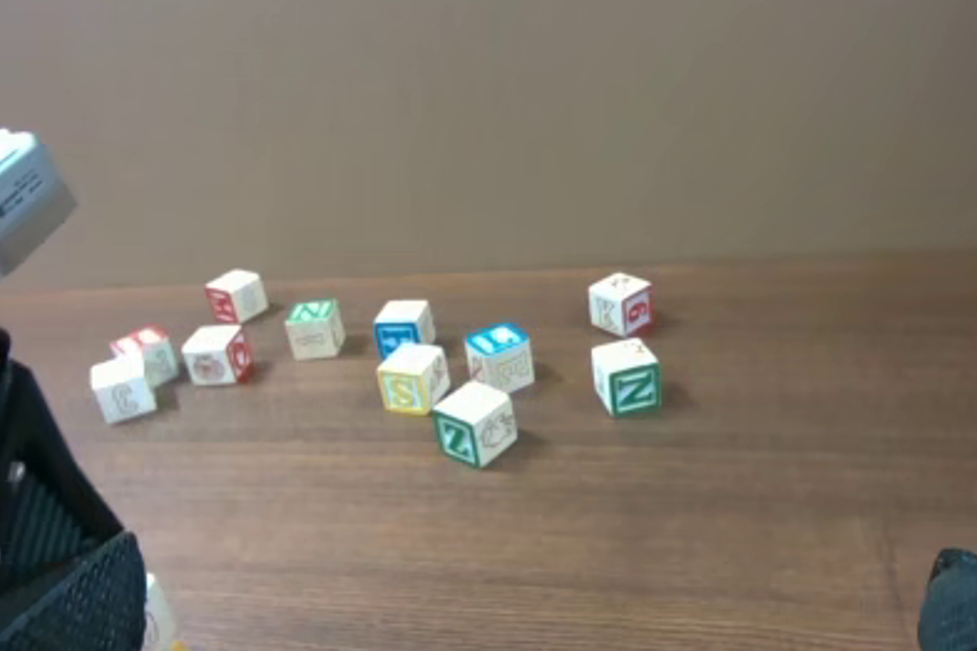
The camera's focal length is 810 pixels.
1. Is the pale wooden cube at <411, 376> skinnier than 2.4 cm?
No.
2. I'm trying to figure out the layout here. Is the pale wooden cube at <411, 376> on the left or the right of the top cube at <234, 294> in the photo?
right
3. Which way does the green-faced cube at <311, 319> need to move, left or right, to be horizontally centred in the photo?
right
